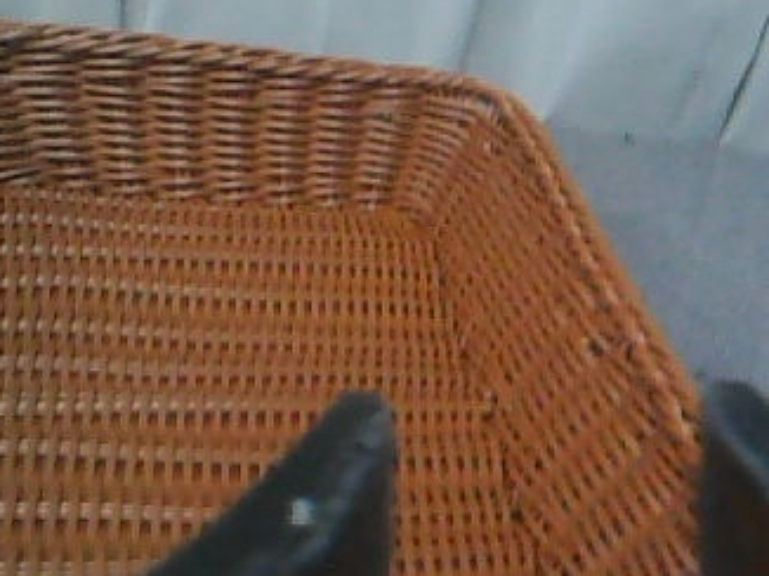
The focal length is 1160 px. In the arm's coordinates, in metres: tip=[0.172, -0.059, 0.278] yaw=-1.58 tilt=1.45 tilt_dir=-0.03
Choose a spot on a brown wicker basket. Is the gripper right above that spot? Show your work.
Brown wicker basket: at (95, 263)
Spot straight below the gripper: below the image
Gap right in the image: about -0.113 m
Gap up in the image: about 0.266 m
Image right, in the arm's axes = (cos(yaw), sin(yaw)) = (cos(-1.58), sin(-1.58)) = (-0.009, -1.000)
Image up, in the arm's axes = (-sin(yaw), cos(yaw)) = (1.000, -0.009)
Move = gap right * image right + gap up * image up = -0.113 * (-0.009, -1.000) + 0.266 * (1.000, -0.009) = (0.267, 0.111) m
Goal = tip + move = (0.172, -0.059) + (0.267, 0.111) = (0.439, 0.052) m
Length of the move = sqrt(0.267^2 + 0.111^2) = 0.289 m
Lined up (within 0.02 m)? 0.289 >= 0.02, so no
